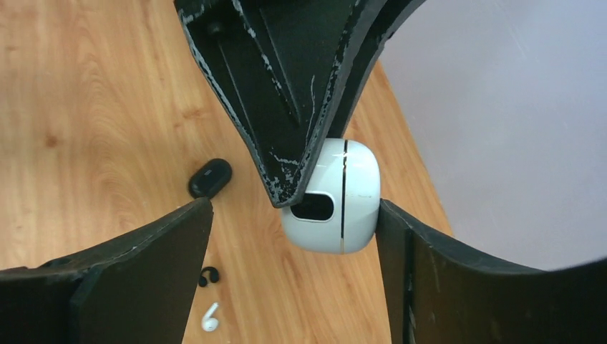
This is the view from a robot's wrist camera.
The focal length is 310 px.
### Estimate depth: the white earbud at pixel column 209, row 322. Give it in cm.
35.3

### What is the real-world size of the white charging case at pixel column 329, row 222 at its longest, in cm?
5.2

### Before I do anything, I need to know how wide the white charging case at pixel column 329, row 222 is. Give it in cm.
3.4

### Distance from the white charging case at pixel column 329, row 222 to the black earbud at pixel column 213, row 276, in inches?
11.3

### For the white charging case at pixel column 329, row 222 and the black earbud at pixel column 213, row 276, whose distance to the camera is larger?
black earbud

